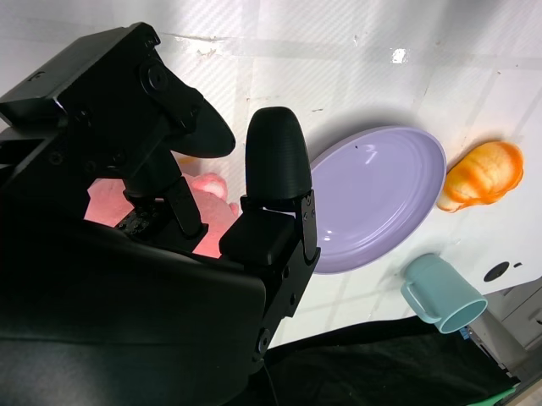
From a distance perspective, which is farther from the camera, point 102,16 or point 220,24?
point 220,24

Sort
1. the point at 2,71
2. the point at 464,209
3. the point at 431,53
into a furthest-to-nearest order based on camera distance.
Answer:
1. the point at 464,209
2. the point at 431,53
3. the point at 2,71

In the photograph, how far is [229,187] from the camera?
0.310 m

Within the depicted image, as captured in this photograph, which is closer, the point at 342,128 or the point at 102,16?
the point at 102,16

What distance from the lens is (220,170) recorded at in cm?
29.5

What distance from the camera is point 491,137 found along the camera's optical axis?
390 millimetres

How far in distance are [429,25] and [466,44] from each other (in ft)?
0.165

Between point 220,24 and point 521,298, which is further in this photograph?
point 521,298

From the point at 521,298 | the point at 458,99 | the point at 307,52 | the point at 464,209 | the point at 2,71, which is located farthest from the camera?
the point at 521,298

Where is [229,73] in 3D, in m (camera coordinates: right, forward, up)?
(-0.033, 0.248, 0.099)

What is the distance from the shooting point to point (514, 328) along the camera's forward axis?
1702 millimetres

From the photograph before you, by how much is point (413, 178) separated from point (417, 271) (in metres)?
0.181

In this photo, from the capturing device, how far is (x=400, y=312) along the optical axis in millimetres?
602

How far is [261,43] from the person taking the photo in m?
0.242

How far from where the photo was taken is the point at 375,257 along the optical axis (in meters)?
0.414

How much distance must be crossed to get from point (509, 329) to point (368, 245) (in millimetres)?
1821

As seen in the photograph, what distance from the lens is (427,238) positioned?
0.480m

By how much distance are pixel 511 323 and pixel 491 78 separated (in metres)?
1.870

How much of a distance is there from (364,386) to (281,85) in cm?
80.4

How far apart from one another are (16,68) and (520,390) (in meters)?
2.312

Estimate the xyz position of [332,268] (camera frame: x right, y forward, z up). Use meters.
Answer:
(0.071, 0.400, -0.076)

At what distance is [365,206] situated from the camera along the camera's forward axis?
1.267 feet

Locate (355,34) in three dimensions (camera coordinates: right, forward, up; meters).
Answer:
(0.065, 0.262, 0.135)
